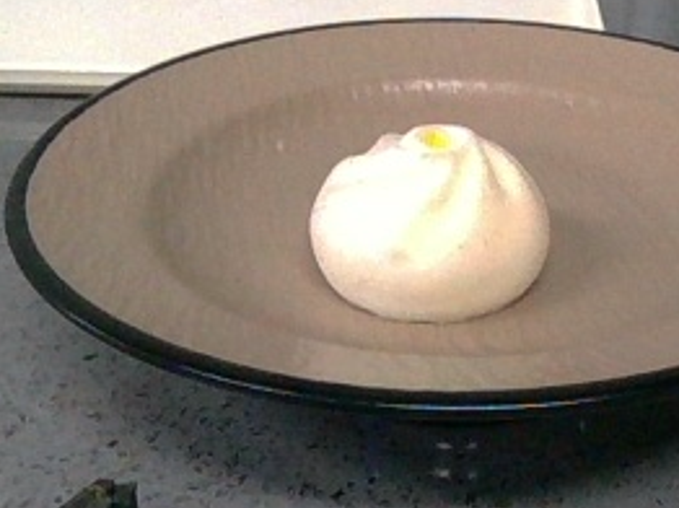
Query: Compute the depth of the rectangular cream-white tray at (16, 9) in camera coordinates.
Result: 545 mm
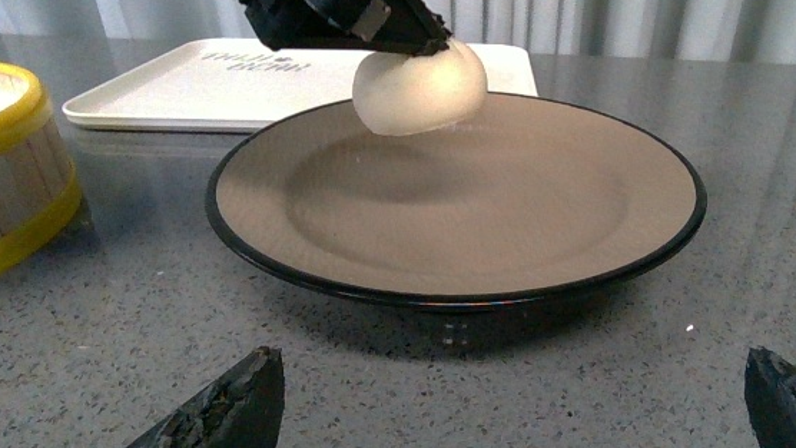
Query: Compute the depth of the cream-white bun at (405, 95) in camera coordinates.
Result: 263 mm
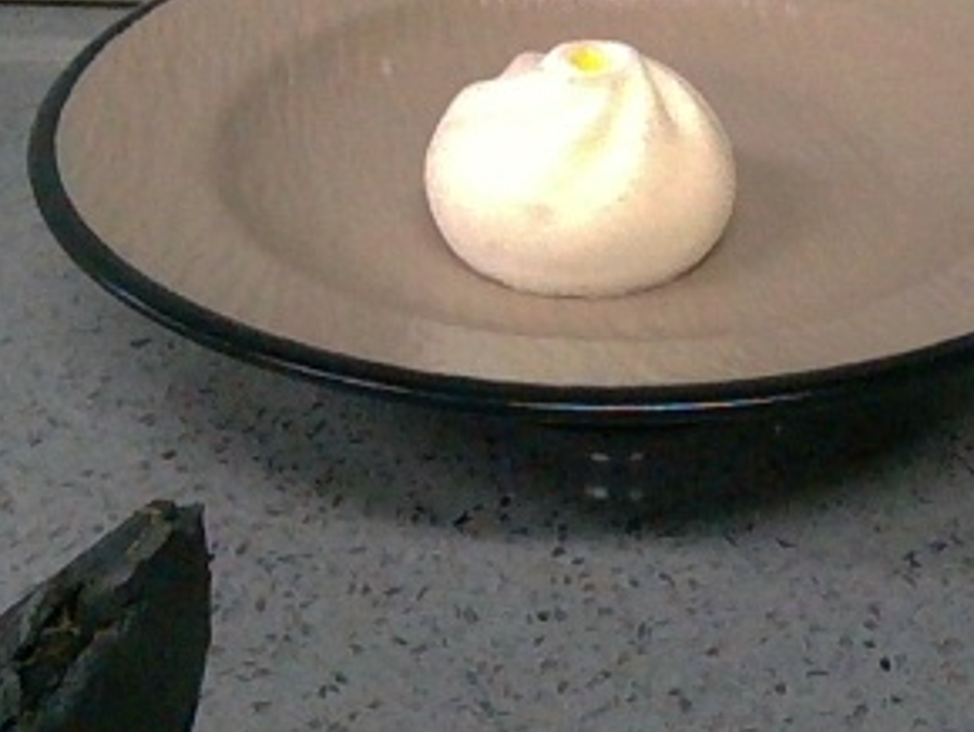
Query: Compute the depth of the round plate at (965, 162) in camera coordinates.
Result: 278 mm
